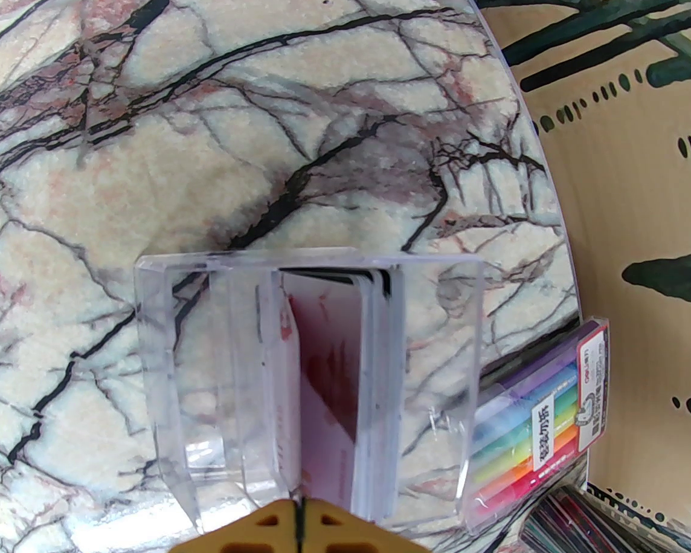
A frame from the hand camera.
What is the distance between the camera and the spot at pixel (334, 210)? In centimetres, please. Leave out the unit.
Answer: 17.8
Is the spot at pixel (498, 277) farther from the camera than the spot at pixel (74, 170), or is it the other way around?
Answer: spot at pixel (498, 277)
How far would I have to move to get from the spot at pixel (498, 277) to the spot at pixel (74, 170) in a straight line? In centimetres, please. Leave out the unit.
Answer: 21.4
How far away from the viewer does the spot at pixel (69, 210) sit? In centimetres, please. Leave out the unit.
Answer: 13.9
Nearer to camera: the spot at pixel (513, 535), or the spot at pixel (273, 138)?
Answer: spot at pixel (273, 138)
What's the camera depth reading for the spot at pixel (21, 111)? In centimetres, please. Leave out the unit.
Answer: 12.6
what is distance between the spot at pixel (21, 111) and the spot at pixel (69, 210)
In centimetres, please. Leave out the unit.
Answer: 5.9
